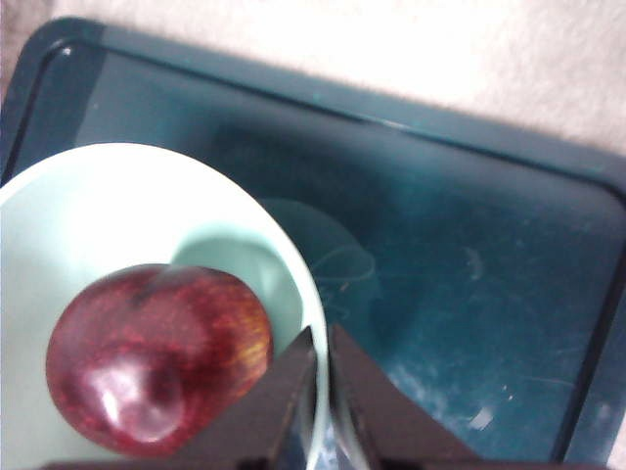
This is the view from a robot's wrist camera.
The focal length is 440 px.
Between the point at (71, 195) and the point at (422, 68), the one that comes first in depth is the point at (71, 195).
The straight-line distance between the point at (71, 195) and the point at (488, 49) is six inches.
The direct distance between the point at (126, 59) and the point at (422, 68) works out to five inches.
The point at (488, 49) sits six inches from the camera.
